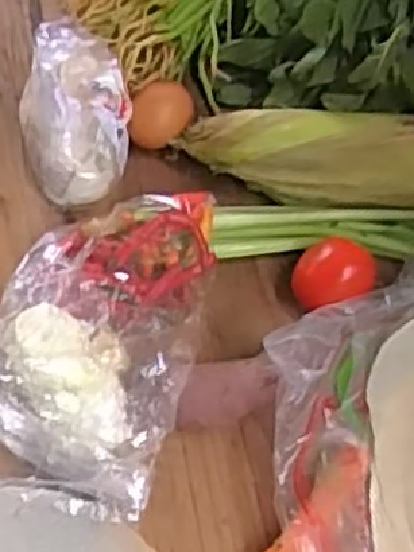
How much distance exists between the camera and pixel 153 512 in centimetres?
56.9

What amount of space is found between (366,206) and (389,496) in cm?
19.8

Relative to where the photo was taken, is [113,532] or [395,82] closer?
[113,532]

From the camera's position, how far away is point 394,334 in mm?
590

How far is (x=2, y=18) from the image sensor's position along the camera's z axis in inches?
27.66

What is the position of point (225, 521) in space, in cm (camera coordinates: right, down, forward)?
(1.2, 15.1, 56.9)

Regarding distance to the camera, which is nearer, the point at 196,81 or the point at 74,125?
the point at 74,125

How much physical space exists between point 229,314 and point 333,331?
0.09 metres

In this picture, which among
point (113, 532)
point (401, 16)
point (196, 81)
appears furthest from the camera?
point (196, 81)

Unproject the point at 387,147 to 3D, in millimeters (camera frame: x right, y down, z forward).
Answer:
(123, -88, 618)

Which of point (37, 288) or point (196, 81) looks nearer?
point (37, 288)

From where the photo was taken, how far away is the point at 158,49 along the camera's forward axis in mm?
649

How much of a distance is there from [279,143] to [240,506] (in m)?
0.24

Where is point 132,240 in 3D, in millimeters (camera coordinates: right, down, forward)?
(-48, -23, 588)

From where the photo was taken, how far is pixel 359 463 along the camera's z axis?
0.56m

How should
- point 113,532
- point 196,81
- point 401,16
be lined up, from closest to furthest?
point 113,532, point 401,16, point 196,81

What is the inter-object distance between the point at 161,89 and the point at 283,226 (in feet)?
0.43

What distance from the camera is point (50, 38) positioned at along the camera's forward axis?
0.54 metres

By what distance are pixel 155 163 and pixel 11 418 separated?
0.753ft

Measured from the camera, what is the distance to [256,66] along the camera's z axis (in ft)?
2.26

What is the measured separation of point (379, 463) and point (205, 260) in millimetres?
169

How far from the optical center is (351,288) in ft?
1.96

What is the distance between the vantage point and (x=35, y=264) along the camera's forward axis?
0.57 metres
